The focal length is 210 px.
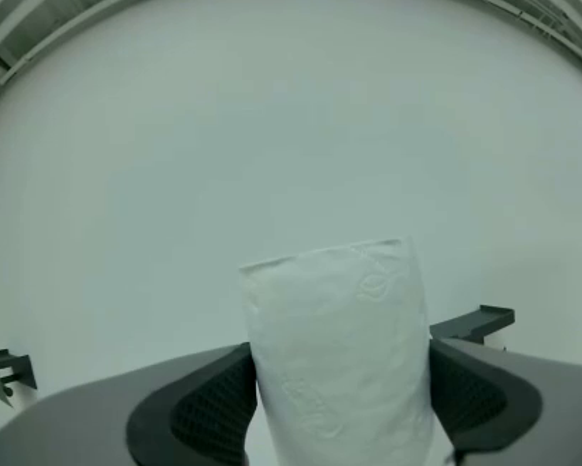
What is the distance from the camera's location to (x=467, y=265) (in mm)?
330

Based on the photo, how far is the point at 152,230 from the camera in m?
0.393

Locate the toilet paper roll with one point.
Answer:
(340, 366)

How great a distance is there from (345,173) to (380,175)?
7.0cm

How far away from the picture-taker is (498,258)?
0.324 m

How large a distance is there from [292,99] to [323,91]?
0.238ft

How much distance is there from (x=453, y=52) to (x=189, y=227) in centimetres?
91.1

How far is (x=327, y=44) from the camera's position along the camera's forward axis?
0.466 metres

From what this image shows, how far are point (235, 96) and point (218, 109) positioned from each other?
0.048m

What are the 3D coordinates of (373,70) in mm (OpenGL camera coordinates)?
(187, 411, -436)

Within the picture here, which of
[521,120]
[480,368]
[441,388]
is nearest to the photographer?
[480,368]

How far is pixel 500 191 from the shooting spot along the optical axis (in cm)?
35.1

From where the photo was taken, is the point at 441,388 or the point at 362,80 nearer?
the point at 441,388

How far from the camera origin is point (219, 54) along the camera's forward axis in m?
0.482

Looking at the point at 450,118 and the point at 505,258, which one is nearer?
the point at 505,258

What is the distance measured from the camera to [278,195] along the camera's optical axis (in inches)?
15.17

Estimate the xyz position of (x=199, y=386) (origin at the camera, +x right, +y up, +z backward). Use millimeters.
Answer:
(-37, -57, -70)

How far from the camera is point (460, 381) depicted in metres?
0.064
